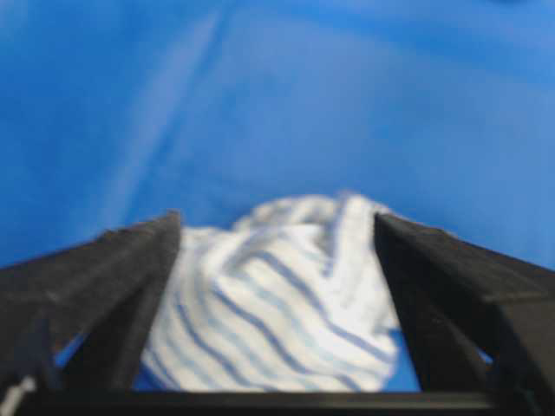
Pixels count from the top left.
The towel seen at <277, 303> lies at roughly 0.258 m from the camera.
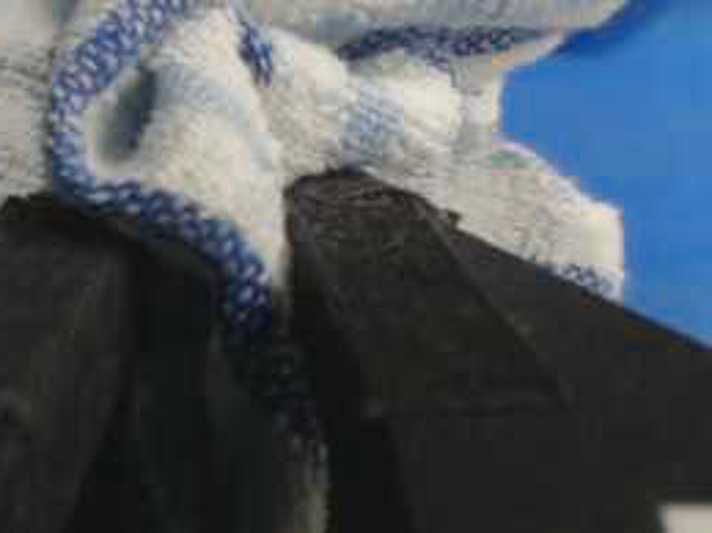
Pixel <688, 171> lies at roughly 0.560 m from the camera.
